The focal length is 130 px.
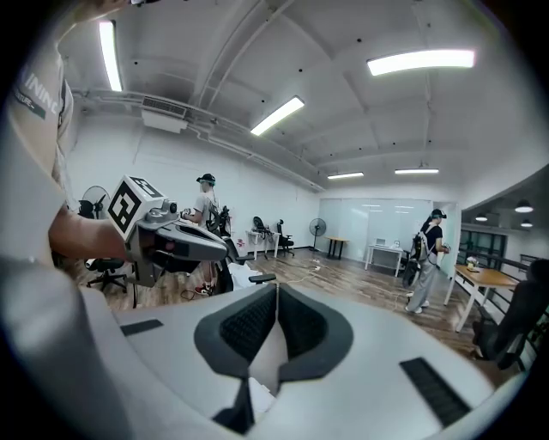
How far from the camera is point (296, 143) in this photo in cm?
383.2

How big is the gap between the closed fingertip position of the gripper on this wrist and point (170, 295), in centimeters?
218.4

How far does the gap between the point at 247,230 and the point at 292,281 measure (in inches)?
78.46

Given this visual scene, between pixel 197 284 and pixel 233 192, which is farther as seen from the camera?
pixel 233 192

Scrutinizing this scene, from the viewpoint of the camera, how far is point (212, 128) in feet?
7.722

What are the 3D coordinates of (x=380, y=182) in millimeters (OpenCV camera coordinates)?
(3803, -1402, 3947)

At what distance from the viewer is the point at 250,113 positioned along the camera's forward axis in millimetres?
2612

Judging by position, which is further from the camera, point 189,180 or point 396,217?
point 396,217

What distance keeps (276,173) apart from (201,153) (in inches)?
98.06

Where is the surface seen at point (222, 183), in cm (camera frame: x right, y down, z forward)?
(-148.2, -99.1, 323.4)

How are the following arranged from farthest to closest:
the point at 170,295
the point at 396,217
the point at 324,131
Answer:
the point at 396,217, the point at 324,131, the point at 170,295

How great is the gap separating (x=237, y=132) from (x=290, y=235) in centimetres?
376.1

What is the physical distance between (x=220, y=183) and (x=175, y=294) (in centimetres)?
270.5

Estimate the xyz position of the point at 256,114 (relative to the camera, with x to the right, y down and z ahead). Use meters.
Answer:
(-0.523, -2.638, 2.673)

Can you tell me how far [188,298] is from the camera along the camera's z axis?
1414 millimetres

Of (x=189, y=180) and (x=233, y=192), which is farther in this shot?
(x=233, y=192)

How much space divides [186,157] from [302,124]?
3129mm

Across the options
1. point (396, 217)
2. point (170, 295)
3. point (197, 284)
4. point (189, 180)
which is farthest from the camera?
point (396, 217)

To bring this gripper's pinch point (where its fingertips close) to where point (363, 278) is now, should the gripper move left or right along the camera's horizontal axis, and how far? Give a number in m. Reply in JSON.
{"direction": "right", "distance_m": 2.196}

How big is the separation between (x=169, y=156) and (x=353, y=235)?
6.273 m

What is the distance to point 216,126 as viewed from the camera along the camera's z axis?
2.489 meters

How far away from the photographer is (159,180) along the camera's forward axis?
224.3cm

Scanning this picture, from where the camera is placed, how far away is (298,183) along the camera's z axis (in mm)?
5101

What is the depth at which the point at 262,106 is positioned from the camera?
2.388 metres

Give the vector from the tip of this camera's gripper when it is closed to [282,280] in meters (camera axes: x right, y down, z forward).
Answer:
(0.105, 1.180, 2.395)

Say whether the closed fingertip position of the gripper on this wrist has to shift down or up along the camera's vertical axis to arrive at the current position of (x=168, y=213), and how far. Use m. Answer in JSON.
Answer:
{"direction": "up", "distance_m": 0.064}

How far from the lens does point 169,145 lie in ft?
7.382
